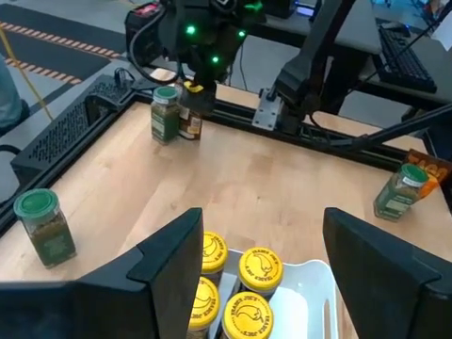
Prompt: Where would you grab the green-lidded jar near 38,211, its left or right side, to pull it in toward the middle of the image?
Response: right

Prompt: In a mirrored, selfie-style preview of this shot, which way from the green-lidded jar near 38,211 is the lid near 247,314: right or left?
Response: left

